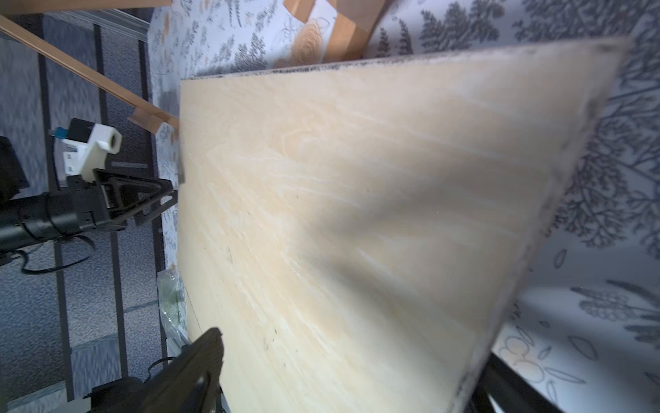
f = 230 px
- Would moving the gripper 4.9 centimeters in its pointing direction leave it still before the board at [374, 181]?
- No
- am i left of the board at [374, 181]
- Yes
